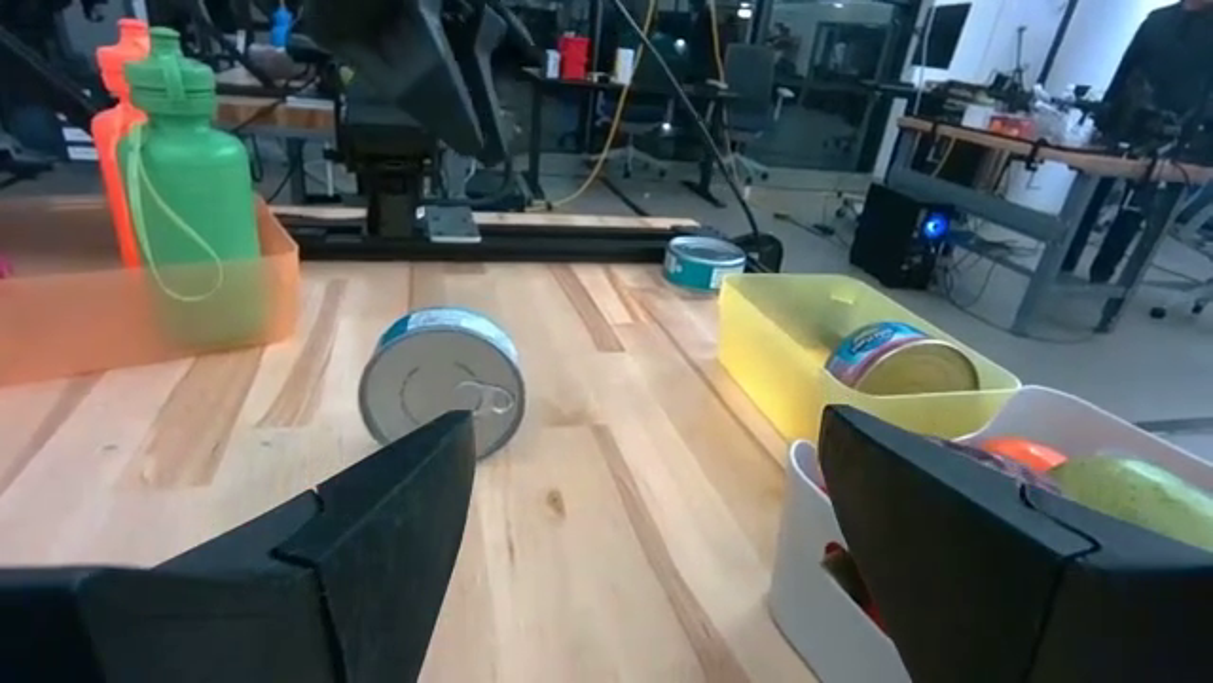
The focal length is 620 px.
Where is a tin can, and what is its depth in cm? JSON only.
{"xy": [891, 361], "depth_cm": 35.9}
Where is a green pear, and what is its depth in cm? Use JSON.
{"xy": [1122, 486], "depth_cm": 21.9}
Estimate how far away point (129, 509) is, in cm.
29.2
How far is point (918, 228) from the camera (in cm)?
321.5
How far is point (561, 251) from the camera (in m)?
0.672
